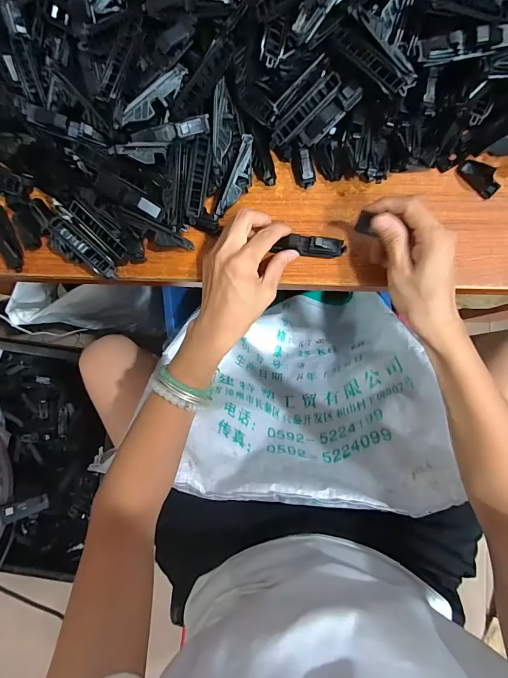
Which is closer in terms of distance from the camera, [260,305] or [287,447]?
[260,305]

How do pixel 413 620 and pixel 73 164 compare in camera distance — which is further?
pixel 73 164

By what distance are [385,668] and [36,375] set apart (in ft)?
2.461

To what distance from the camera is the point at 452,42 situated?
0.279m

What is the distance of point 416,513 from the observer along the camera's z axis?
1.274ft

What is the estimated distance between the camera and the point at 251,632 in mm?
236

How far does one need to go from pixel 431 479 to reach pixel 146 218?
420 millimetres

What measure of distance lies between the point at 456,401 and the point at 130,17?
437 mm

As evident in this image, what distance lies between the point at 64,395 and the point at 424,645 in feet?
2.252

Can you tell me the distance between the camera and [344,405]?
58.1 centimetres

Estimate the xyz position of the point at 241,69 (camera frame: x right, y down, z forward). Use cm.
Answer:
(-1.1, -22.9, 30.1)

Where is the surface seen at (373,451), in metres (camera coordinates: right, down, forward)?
(0.158, 0.149, 0.469)

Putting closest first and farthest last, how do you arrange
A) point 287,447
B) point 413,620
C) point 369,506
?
point 413,620 < point 369,506 < point 287,447

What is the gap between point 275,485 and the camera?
1.355ft

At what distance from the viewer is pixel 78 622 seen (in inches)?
9.93

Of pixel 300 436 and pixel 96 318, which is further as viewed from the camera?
pixel 96 318

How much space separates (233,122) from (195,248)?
0.124 m

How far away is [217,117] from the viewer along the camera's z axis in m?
0.325

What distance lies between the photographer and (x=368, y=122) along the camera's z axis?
319 mm

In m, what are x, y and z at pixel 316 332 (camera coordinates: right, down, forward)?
(0.134, -0.015, 0.755)

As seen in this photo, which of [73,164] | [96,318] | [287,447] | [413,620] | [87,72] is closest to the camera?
[413,620]

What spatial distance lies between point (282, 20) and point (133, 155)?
170 mm

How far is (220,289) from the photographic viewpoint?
0.314 m
